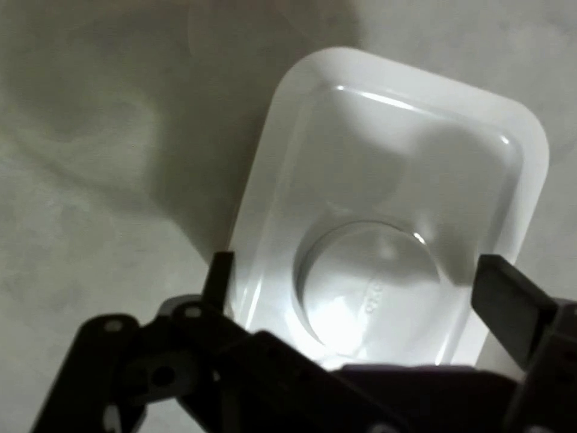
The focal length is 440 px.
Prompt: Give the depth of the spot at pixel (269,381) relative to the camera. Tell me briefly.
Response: Seen from the camera, the spot at pixel (269,381) lies at a depth of 8.3 centimeters.

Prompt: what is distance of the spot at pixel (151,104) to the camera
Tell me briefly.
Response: The distance between the lens and the spot at pixel (151,104) is 30.2 centimeters.

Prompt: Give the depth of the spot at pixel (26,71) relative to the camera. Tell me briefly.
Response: The spot at pixel (26,71) is at a depth of 28.9 centimeters.

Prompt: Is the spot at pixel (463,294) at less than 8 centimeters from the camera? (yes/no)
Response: No

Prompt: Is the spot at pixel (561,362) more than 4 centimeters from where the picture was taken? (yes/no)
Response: Yes

